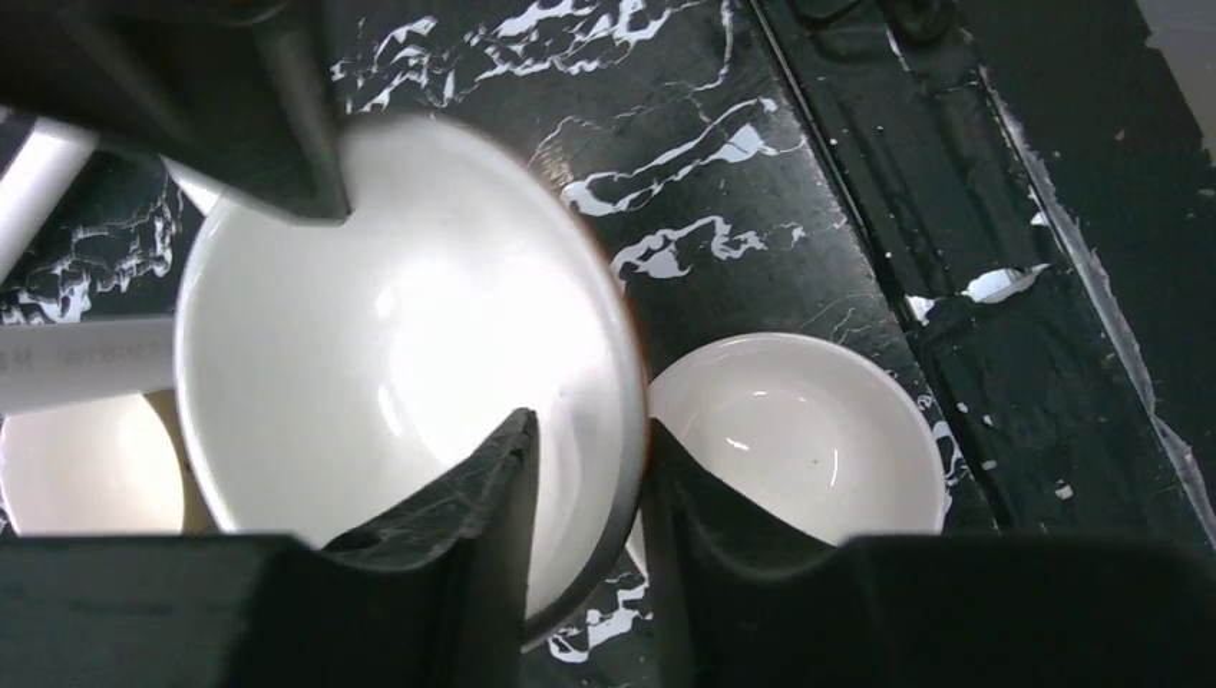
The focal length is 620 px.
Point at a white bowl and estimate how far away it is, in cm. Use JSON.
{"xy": [787, 414], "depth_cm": 26.2}
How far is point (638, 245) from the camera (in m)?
0.286
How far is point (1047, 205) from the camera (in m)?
0.245
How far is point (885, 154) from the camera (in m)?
0.260
